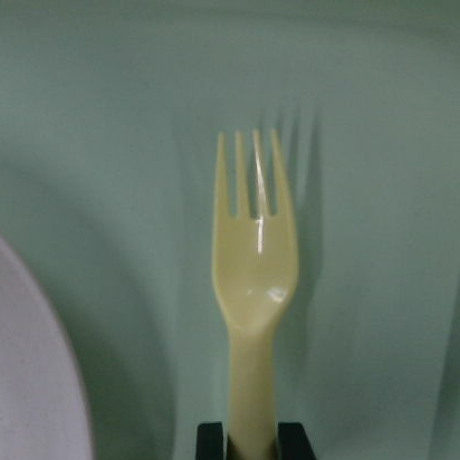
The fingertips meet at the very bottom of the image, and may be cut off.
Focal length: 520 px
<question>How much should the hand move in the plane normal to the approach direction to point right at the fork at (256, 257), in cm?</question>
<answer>0.2 centimetres to the right, 6.1 centimetres up</answer>
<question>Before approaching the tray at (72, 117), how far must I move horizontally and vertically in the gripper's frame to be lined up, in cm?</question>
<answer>5.9 centimetres to the left, 10.7 centimetres up</answer>
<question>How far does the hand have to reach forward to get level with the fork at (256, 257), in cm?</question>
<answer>approximately 0.6 centimetres</answer>
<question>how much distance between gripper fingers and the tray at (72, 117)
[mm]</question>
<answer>approximately 125 millimetres</answer>
